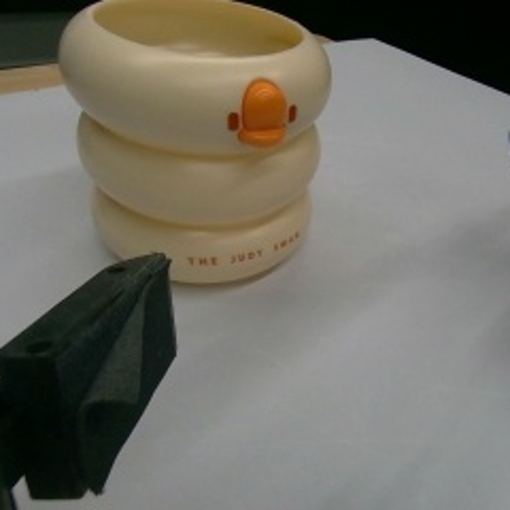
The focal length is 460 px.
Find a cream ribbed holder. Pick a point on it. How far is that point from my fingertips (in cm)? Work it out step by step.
Where the fingertips would meet: at (364, 285), depth: about 11.4 cm
Cream ribbed holder: at (198, 75), depth: about 14.7 cm
Forward = object depth - fingertip depth = 14.7 - 11.4 = 3.3 cm
Right of the fingertips: about -5.0 cm
Down from the fingertips: about -6.5 cm
Total distance = sqrt(forward^2 + right^2 + down^2) = sqrt(3.3^2 + (-5.0)^2 + (-6.5)^2) = 8.8 cm
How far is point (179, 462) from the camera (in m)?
0.148
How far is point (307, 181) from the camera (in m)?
0.202
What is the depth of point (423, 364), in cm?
19.4
